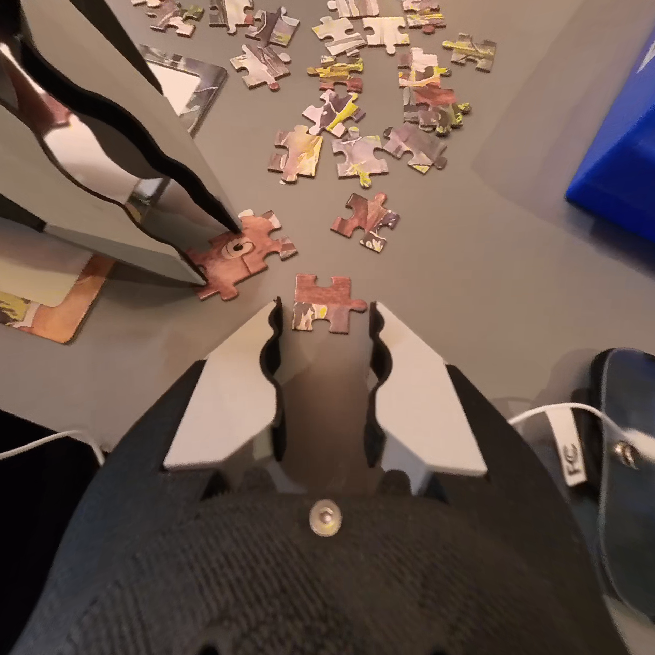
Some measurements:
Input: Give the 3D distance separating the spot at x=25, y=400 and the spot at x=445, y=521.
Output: 0.193 meters.
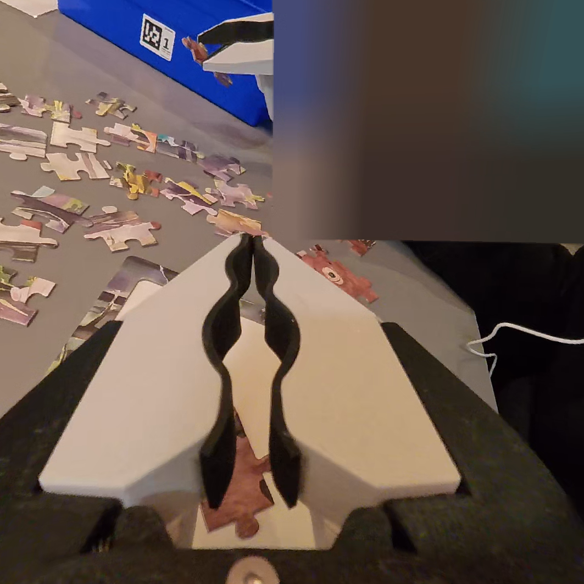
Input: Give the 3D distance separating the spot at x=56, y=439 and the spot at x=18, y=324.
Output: 0.162 meters.
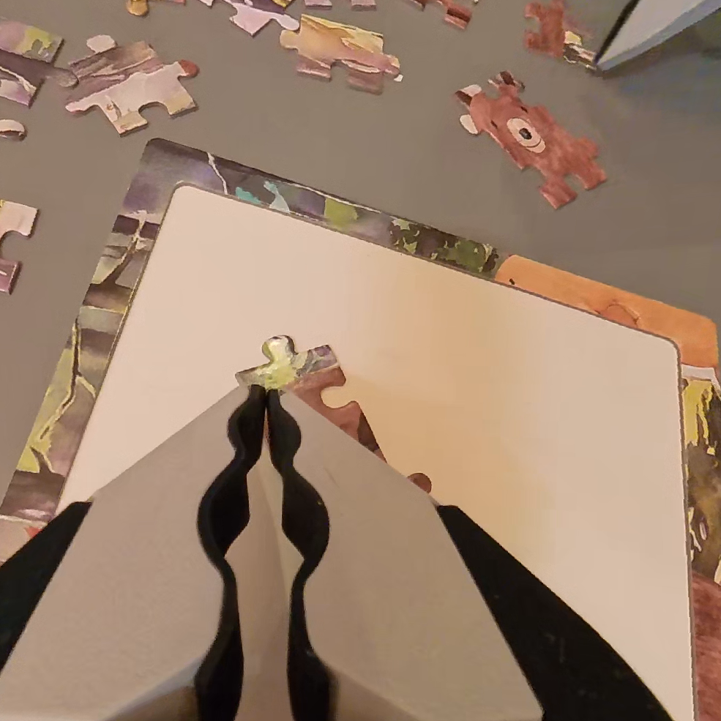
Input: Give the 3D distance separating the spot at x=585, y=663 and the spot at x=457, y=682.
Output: 0.016 meters.
